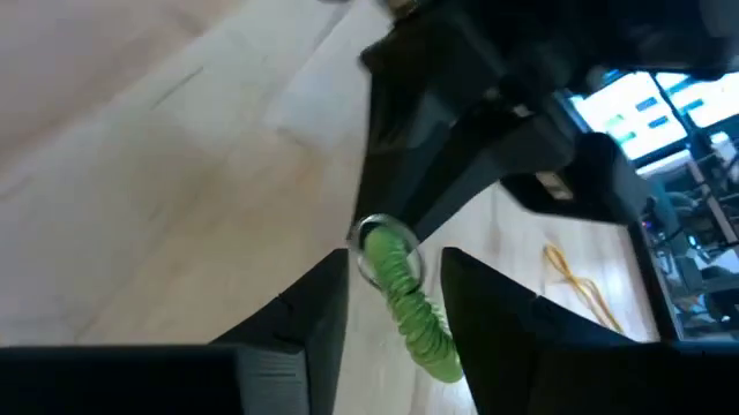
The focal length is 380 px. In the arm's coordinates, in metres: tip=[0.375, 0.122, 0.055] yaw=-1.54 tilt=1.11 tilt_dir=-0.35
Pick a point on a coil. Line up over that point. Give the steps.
Coil: at (412, 306)
Where the gripper would land: (290, 331)
Error right in the image ≈ -0.001 m
Error up in the image ≈ -0.013 m (measured in the arm's xy plane; from this camera angle, the point appears above the landing spot)
Image right, in the arm's axes = (cos(yaw), sin(yaw)) = (cos(-1.54), sin(-1.54)) = (0.031, -1.000)
Image up, in the arm's axes = (-sin(yaw), cos(yaw)) = (1.000, 0.031)
Move = error right × image right + error up × image up = -0.001 × (0.031, -1.000) + (-0.013) × (1.000, 0.031) = (-0.013, 0.001) m
New position = tip + move = (0.375, 0.122) + (-0.013, 0.001) = (0.362, 0.123) m
Distance to move = √((-0.013)² + 0.001²) = 0.013 m
Already lined up (within 0.02 m)? 0.013 < 0.02, so yes
